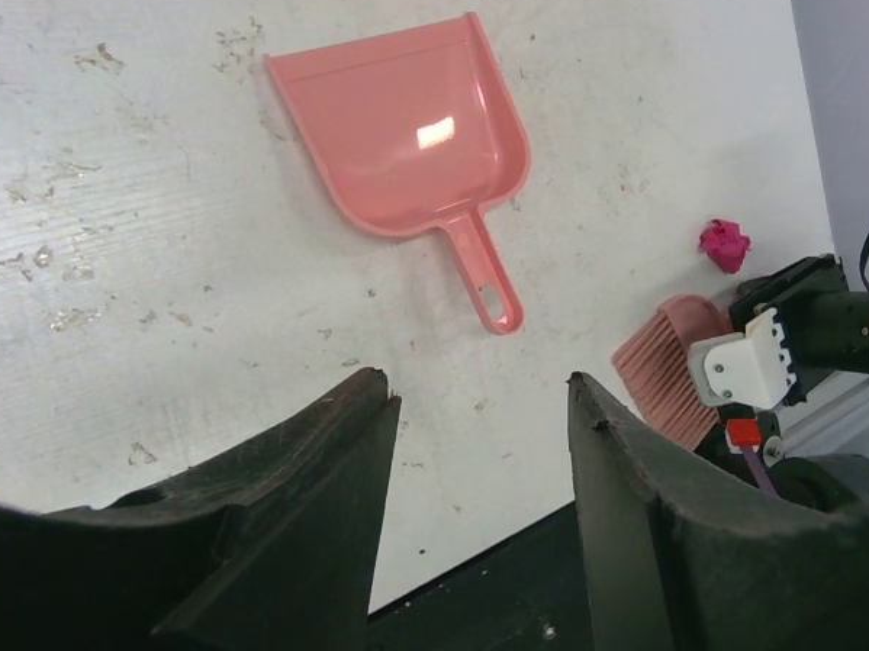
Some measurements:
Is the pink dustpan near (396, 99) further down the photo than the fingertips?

no

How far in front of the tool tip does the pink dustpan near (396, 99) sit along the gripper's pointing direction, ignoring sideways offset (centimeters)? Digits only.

27.4

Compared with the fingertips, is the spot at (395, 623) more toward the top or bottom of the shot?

bottom

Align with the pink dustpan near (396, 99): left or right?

left

